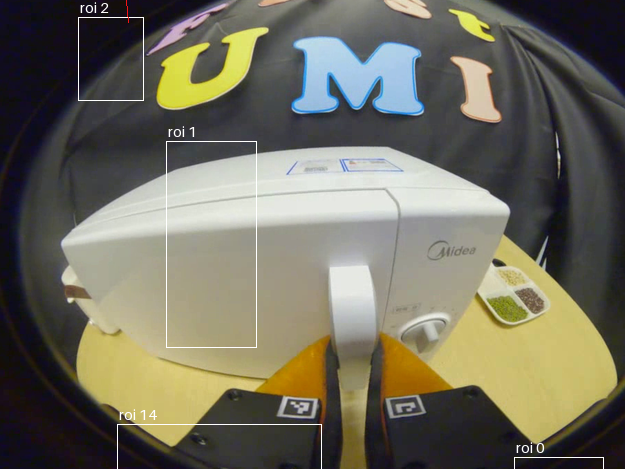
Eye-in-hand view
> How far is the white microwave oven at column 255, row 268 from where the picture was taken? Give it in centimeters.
12.0
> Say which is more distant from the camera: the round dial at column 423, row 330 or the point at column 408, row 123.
point at column 408, row 123
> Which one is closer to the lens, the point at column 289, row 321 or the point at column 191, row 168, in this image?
point at column 289, row 321
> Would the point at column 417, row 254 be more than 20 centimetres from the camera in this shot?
Nope
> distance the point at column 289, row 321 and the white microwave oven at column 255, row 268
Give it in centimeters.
5.6
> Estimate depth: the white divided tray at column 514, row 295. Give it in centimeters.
28.1
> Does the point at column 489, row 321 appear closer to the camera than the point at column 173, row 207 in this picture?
Nope
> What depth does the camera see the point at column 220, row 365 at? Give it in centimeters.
21.2
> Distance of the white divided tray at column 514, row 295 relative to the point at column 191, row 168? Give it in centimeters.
64.4
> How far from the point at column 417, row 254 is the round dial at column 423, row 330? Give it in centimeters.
8.5
